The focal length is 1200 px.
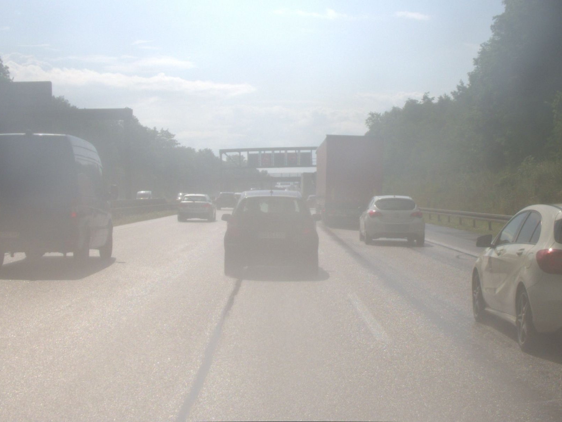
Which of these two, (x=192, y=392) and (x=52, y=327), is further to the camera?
(x=52, y=327)

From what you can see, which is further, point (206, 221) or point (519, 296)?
point (206, 221)

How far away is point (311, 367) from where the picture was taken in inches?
417

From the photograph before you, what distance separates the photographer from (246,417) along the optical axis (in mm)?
8176

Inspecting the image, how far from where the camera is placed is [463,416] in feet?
27.4

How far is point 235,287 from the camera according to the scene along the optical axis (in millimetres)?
19493

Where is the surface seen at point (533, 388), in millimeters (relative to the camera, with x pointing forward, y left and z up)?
(9650, -2022, -1409)

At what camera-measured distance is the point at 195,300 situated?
17141mm

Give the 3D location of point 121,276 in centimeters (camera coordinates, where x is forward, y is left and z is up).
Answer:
(2167, 288, -117)

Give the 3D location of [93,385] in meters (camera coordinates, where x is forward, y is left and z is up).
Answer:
(9.67, 1.50, -1.39)

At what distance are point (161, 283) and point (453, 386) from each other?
428 inches

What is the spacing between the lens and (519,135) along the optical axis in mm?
77552

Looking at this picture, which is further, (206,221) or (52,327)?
(206,221)

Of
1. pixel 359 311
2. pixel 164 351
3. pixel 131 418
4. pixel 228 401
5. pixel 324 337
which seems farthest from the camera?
pixel 359 311

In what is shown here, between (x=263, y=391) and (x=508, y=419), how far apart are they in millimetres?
2012

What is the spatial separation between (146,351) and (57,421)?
3817mm

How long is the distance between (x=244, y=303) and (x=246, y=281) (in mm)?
4703

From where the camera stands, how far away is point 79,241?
2249cm

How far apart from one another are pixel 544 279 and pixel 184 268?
550 inches

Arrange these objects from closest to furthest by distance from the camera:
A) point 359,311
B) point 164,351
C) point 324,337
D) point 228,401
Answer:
1. point 228,401
2. point 164,351
3. point 324,337
4. point 359,311

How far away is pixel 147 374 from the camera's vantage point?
404 inches

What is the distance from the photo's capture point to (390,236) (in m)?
35.2

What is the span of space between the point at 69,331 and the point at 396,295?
6392 mm
